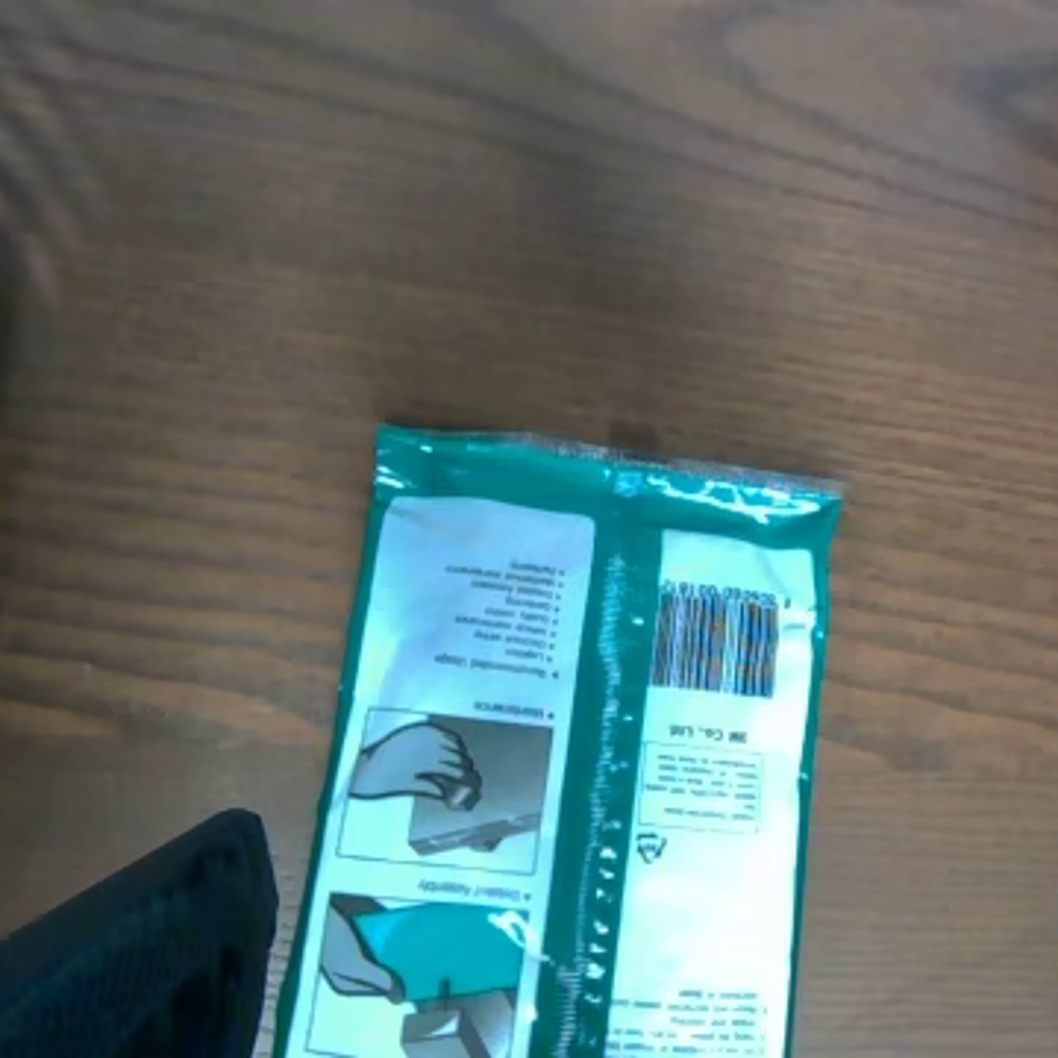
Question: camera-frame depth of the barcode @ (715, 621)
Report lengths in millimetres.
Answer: Maybe 277mm.

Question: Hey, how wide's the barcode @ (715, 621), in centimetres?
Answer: 3.5cm

